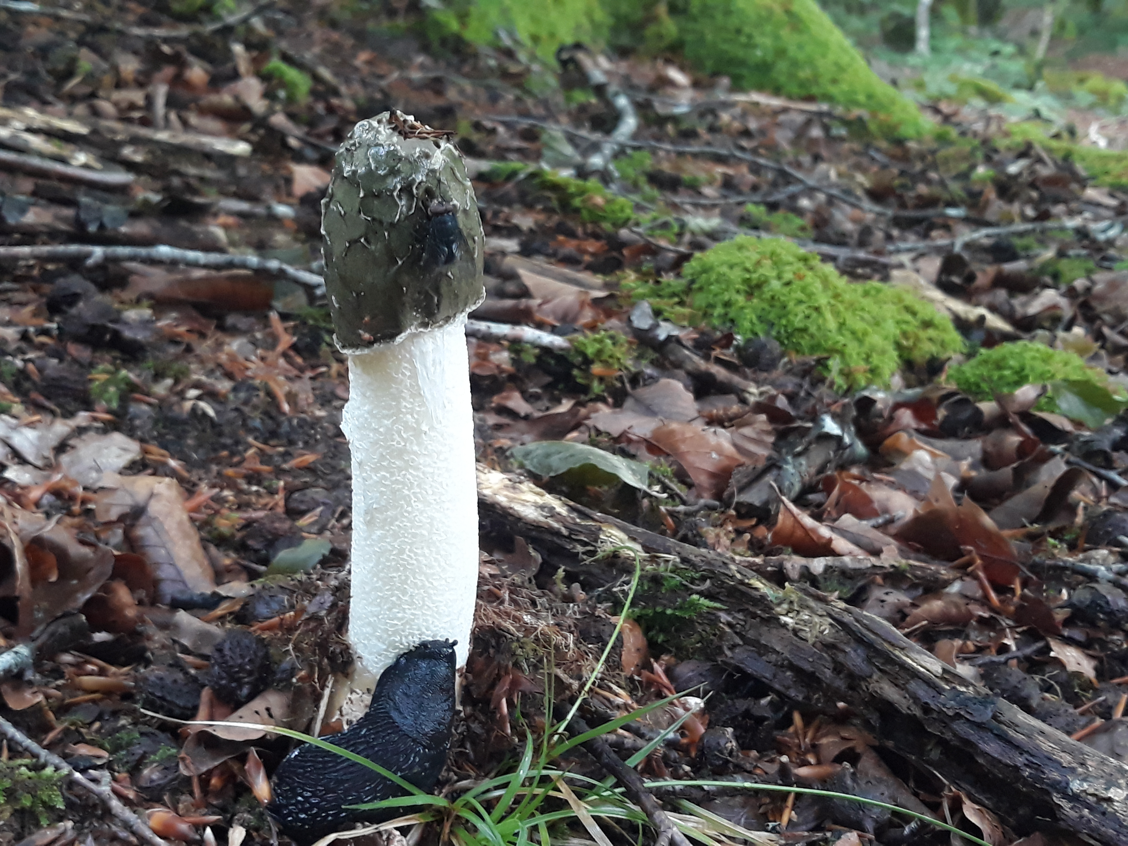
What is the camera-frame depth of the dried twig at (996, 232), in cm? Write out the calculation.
Opposite edges: (889, 252), (1081, 219)
True span parallel to the image plane ≈ 16.6 cm
Apparent span = √((1081 - 889)² + (252 - 219)²) = 195 px
Focal length ≈ 880 px
Distance from the camera = focal length × true span / apparent span = 880 × 16.6 / 195 = 74.9 cm
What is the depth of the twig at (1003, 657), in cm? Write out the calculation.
Opposite edges: (971, 666), (1047, 644)
True span parallel to the image plane ≈ 2.8 cm
Apparent span = √((1047 - 971)² + (666 - 644)²) = 79 px
Distance from the camera = focal length × true span / apparent span = 880 × 2.8 / 79 = 31.2 cm
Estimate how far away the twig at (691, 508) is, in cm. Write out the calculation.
Opposite edges: (667, 513), (720, 503)
True span parallel to the image plane ≈ 2.2 cm
Apparent span = √((720 - 667)² + (513 - 503)²) = 54 px
Distance from the camera = focal length × true span / apparent span = 880 × 2.2 / 54 = 35.9 cm
